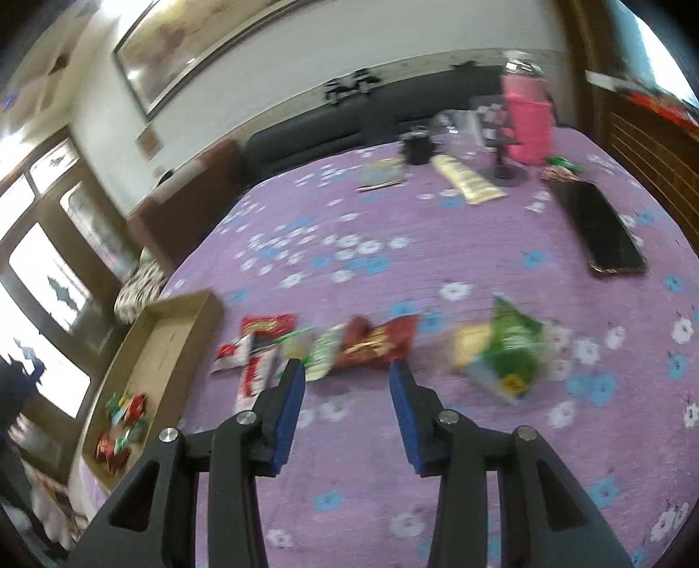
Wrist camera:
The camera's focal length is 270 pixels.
- measured depth of the long cream-colored packet seen at (467, 179) (millimetres): 303
- lens-to-pink container seen at (526, 126) distance (millimetres): 252
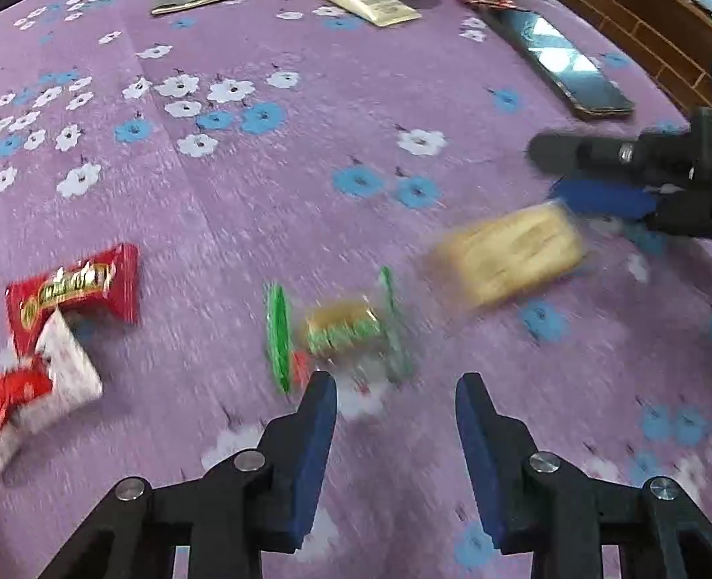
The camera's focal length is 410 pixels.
- measured depth of the point at (122, 182) (millimetres): 174
- lens-to-red snack pack seen at (75, 288) distance (millimetres): 129
